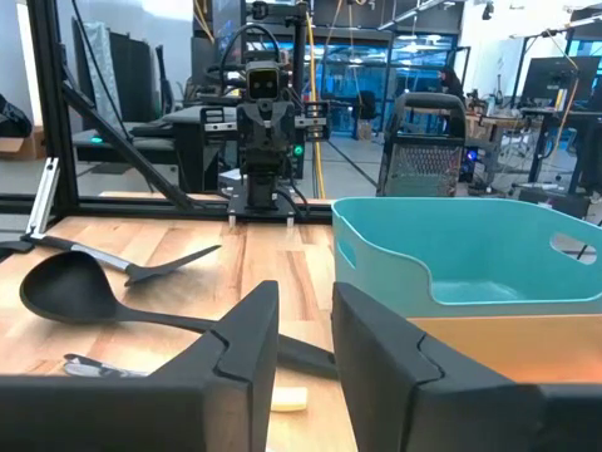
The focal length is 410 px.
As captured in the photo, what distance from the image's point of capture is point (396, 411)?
6.6 cm

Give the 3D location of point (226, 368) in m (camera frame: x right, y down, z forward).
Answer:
(-0.011, 0.021, 0.060)

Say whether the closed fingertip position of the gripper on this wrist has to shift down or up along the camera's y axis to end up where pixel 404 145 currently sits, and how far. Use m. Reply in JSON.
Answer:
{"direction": "up", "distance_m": 0.141}

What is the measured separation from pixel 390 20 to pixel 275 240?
19.832ft

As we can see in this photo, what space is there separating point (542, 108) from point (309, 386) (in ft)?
16.677

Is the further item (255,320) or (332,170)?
(332,170)

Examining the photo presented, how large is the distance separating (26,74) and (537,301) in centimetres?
655.5

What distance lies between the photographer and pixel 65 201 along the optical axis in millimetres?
714

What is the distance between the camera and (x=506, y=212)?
1.753 ft

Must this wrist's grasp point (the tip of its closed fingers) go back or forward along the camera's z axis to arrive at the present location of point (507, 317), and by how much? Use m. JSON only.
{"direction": "forward", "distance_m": 0.251}

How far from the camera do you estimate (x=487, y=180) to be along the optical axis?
5093mm

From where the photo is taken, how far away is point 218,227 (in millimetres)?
721

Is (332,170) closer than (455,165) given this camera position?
No

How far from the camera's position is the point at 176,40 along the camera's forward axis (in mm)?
5235

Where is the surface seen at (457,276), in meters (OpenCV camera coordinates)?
(0.206, 0.068, 0.554)

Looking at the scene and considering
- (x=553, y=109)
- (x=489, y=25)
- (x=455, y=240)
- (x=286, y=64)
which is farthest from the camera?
(x=489, y=25)

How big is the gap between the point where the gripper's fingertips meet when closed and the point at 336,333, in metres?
0.013

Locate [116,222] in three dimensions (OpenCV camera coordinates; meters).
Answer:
(-0.332, -0.006, 0.706)

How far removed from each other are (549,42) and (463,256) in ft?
19.356

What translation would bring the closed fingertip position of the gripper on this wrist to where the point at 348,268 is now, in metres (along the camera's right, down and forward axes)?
(0.043, 0.022, 0.301)

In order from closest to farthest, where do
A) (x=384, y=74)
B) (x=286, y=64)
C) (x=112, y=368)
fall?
(x=112, y=368) < (x=286, y=64) < (x=384, y=74)

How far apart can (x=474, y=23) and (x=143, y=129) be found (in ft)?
18.236

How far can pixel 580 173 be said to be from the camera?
176.24 inches

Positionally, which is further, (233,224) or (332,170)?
(332,170)

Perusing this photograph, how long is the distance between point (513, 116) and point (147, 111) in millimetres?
4489

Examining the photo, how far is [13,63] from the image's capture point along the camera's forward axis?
505.4 centimetres

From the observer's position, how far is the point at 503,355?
37.1cm
